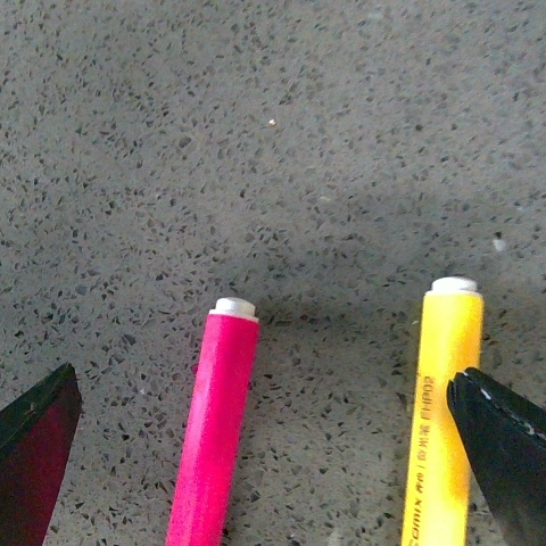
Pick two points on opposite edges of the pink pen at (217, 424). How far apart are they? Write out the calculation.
Real span ≈ 1.4 cm
Endpoints: (188, 419), (240, 429)
Span in pixels = √((240 − 188)² + (429 − 419)²) = 53 px
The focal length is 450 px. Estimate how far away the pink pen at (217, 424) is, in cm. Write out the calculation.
Depth = focal length × real span ÷ span in pixels = 450 × 1.4 ÷ 53 = 11.9 cm
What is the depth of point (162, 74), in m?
0.157
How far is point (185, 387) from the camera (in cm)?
13.6
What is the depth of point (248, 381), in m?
0.126
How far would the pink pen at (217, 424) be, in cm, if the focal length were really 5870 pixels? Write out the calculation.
Depth = focal length × real span ÷ span in pixels = 5870 × 1.4 ÷ 53 = 155.1 cm
